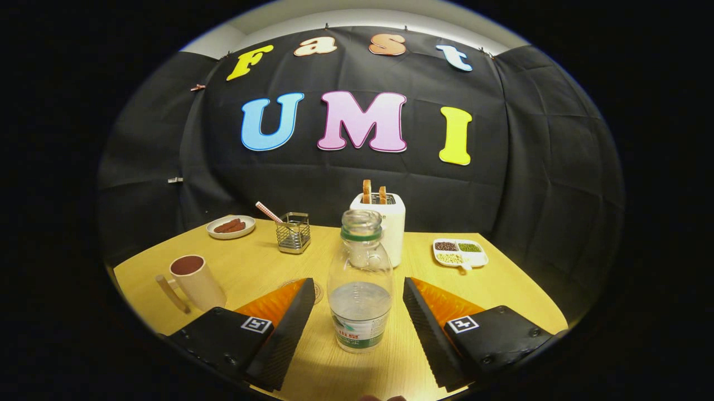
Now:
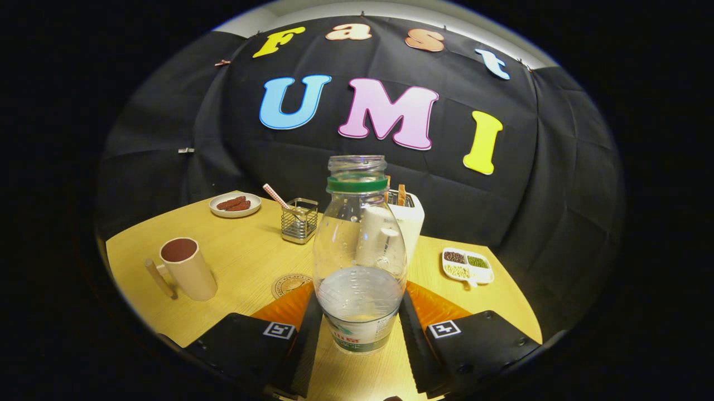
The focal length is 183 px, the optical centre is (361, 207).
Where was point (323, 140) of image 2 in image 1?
[305, 156]
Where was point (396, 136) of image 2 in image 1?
[372, 142]
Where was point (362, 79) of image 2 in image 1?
[333, 93]
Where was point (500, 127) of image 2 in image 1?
[469, 118]
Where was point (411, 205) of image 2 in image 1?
[393, 202]
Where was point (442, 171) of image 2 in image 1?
[420, 169]
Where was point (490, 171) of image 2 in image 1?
[467, 162]
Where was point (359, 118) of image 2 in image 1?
[335, 130]
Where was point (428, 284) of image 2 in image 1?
[424, 275]
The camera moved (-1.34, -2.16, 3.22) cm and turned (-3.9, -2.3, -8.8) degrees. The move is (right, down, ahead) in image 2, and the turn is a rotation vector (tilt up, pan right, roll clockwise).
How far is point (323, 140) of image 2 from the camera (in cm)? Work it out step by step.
In image 1: (305, 156)
Lens distortion: too large to triangulate
Depth ≈ 64.0 cm
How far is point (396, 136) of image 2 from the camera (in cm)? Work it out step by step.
In image 1: (372, 142)
Lens distortion: too large to triangulate
Depth ≈ 59.6 cm
